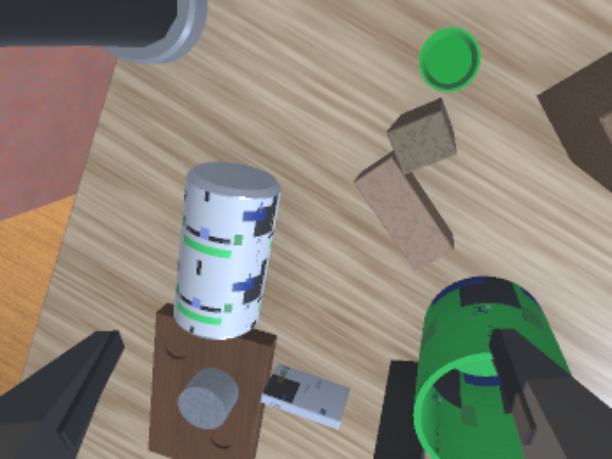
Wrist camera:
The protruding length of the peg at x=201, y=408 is 2.7 centimetres.
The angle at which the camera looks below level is 64 deg.
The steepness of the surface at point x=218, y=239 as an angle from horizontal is 11 deg.
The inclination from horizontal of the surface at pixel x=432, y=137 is 0 deg.
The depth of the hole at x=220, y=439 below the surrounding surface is 0.4 centimetres.
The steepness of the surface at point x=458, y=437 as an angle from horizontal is 89 deg.
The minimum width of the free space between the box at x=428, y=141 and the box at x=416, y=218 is 1.1 centimetres.
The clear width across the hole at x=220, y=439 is 2.3 centimetres.
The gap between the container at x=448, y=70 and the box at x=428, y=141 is 0.5 centimetres.
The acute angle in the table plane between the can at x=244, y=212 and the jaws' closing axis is 77 deg.
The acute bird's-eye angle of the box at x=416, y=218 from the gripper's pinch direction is 54 deg.
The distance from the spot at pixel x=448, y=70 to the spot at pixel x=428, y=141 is 9.7 centimetres.
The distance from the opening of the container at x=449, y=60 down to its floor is 1.9 centimetres.
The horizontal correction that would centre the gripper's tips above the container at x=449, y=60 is 8.1 centimetres.
